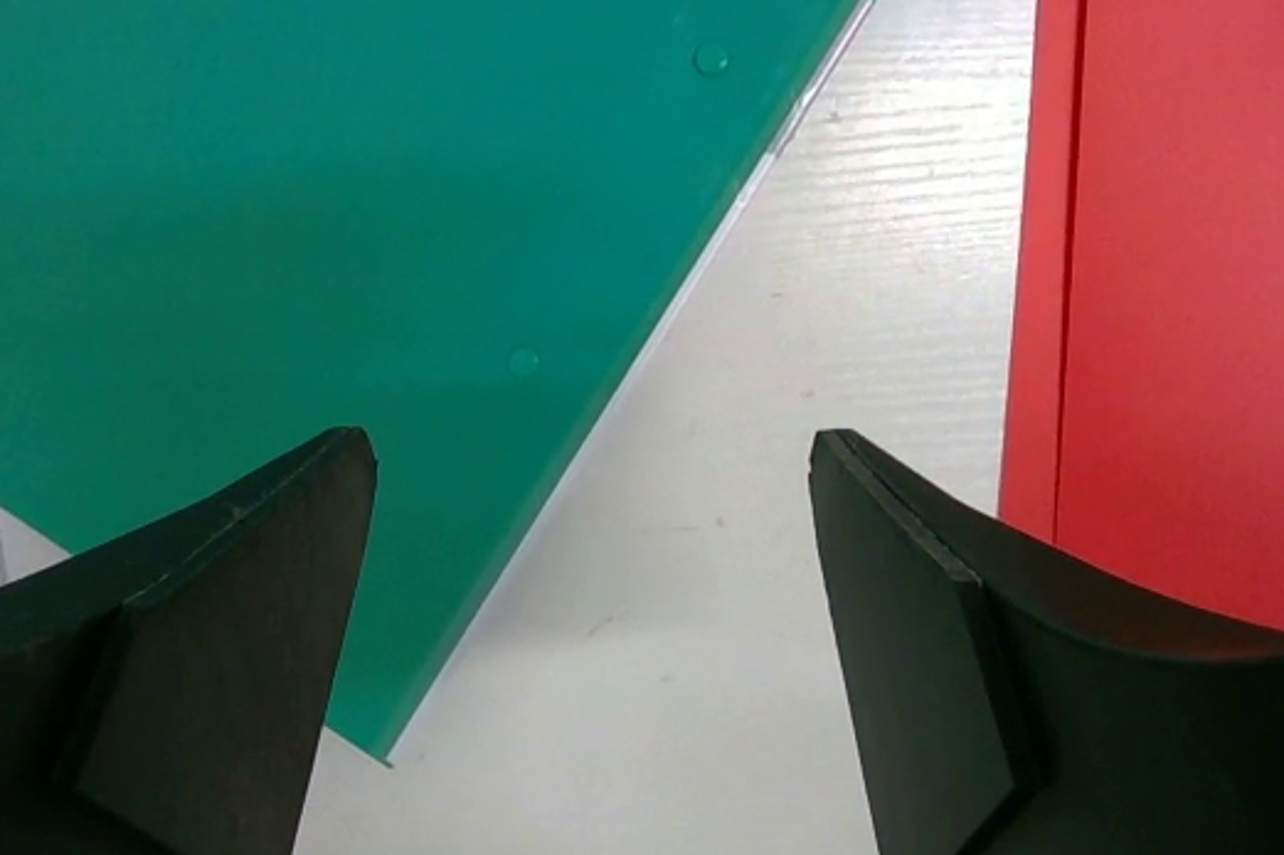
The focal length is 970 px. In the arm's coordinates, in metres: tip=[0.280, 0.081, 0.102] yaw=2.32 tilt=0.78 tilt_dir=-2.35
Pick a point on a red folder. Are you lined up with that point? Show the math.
Red folder: pixel (1206, 405)
Where the gripper would land if lowered vertically: (617, 374)
Gap right in the image ≈ 0.150 m
Gap up in the image ≈ -0.010 m
Image right, in the arm's axes = (cos(yaw), sin(yaw)) = (cos(2.32), sin(2.32)) = (-0.681, 0.732)
Image up, in the arm's axes = (-sin(yaw), cos(yaw)) = (-0.732, -0.681)
Move = gap right × image right + gap up × image up = 0.150 × (-0.681, 0.732) + (-0.010) × (-0.732, -0.681) = (-0.095, 0.117) m
Target = tip + move = (0.280, 0.081) + (-0.095, 0.117) = (0.185, 0.198) m
Length of the move = √((-0.095)² + 0.117²) = 0.151 m
Lined up (within 0.02 m)? 0.151 ≥ 0.02, so no
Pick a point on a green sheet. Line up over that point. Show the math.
Green sheet: pixel (299, 87)
Where the gripper would land if lowered vertically: (617, 374)
Gap right in the image ≈ -0.078 m
Gap up in the image ≈ 0.070 m
Image right, in the arm's axes = (cos(yaw), sin(yaw)) = (cos(2.32), sin(2.32)) = (-0.681, 0.732)
Image up, in the arm's axes = (-sin(yaw), cos(yaw)) = (-0.732, -0.681)
Move = gap right × image right + gap up × image up = -0.078 × (-0.681, 0.732) + 0.070 × (-0.732, -0.681) = (0.002, -0.105) m
Target = tip + move = (0.280, 0.081) + (0.002, -0.105) = (0.282, -0.024) m
Length of the move = √(0.002² + (-0.105)²) = 0.105 m
Already lined up (within 0.02 m)? 0.105 ≥ 0.02, so no
